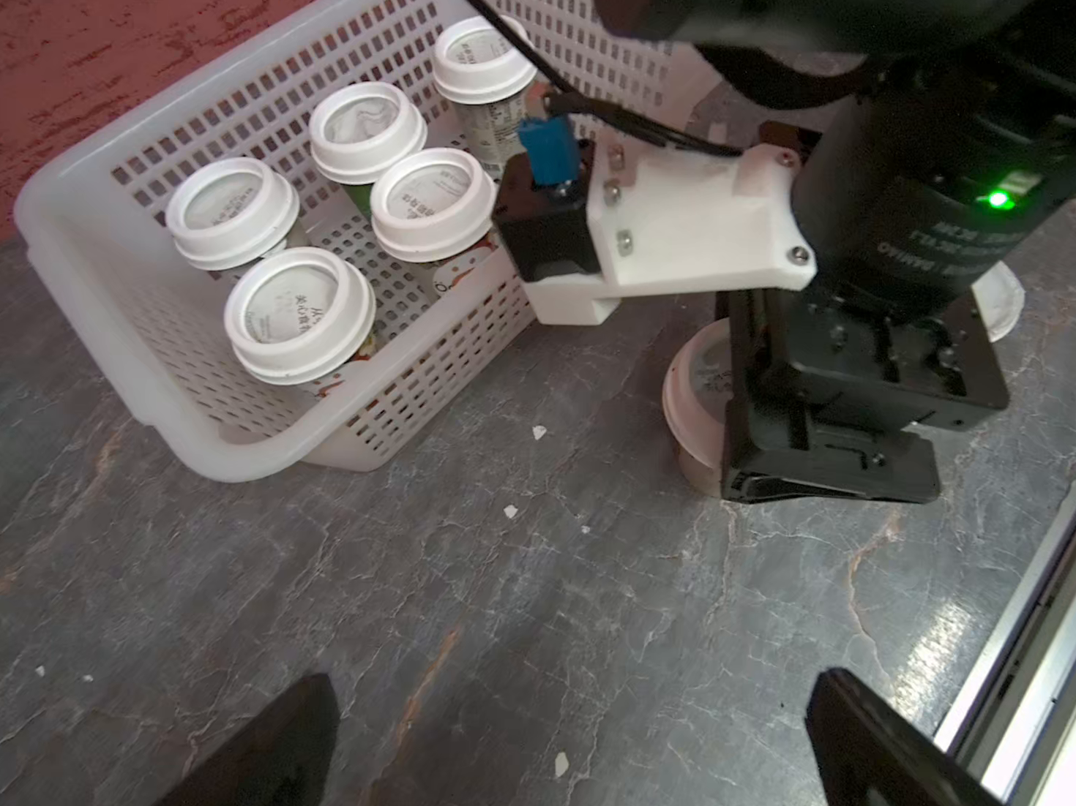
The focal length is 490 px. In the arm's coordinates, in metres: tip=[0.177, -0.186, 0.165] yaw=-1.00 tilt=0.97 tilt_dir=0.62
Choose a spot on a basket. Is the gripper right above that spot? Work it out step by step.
Basket: at (205, 409)
Going straight down, the gripper lands at: (601, 700)
Offset right in the image ≈ -0.163 m
Offset up in the image ≈ 0.103 m
Image right, in the arm's axes = (cos(yaw), sin(yaw)) = (cos(-1.00), sin(-1.00)) = (0.540, -0.841)
Image up, in the arm's axes = (-sin(yaw), cos(yaw)) = (0.841, 0.540)
Move = offset right · image right + offset up · image up = -0.163 · (0.540, -0.841) + 0.103 · (0.841, 0.540) = (-0.001, 0.193) m
Target = tip + move = (0.177, -0.186) + (-0.001, 0.193) = (0.176, 0.007) m
Length of the move = √((-0.001)² + 0.193²) = 0.193 m
Lined up (within 0.02 m)? 0.193 ≥ 0.02, so no
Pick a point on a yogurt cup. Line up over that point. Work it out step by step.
Yogurt cup: at (302, 305)
Going straight down, the gripper lands at: (601, 700)
Offset right in the image ≈ -0.151 m
Offset up in the image ≈ 0.174 m
Image right, in the arm's axes = (cos(yaw), sin(yaw)) = (cos(-1.00), sin(-1.00)) = (0.540, -0.841)
Image up, in the arm's axes = (-sin(yaw), cos(yaw)) = (0.841, 0.540)
Move = offset right · image right + offset up · image up = -0.151 · (0.540, -0.841) + 0.174 · (0.841, 0.540) = (0.065, 0.221) m
Target = tip + move = (0.177, -0.186) + (0.065, 0.221) = (0.242, 0.035) m
Length of the move = √(0.065² + 0.221²) = 0.230 m
Lined up already (within 0.02 m)? 0.230 ≥ 0.02, so no
